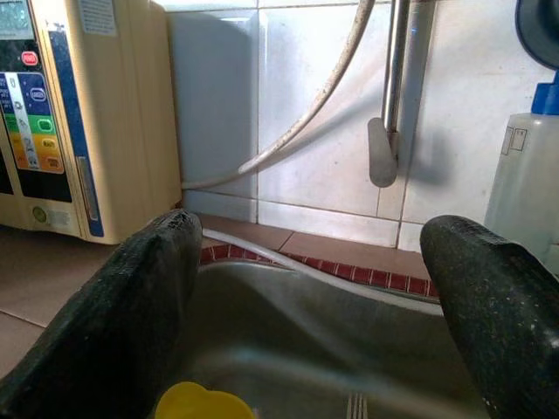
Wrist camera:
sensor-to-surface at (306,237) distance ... 46.3 cm.
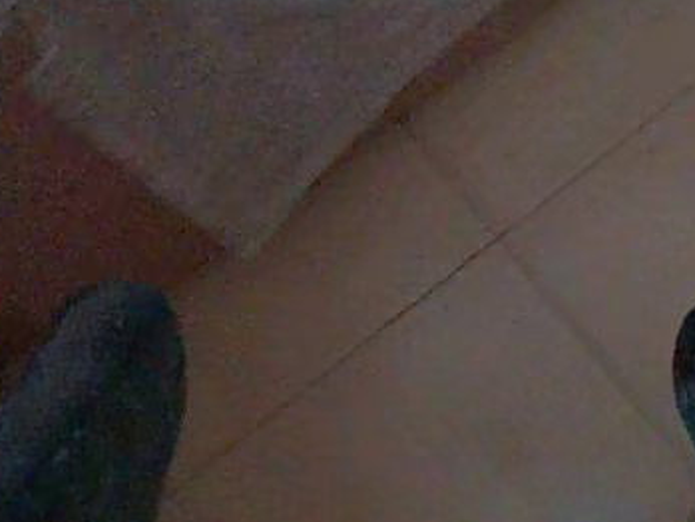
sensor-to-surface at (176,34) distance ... 42.9 cm.
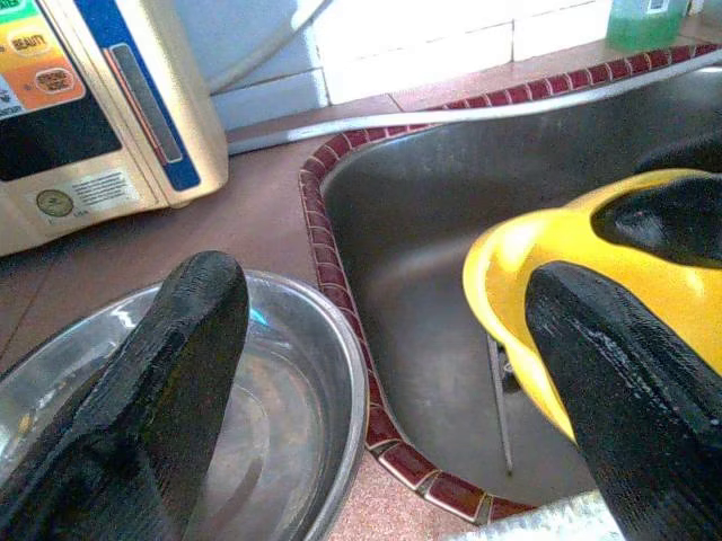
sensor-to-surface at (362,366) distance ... 16.5 cm.
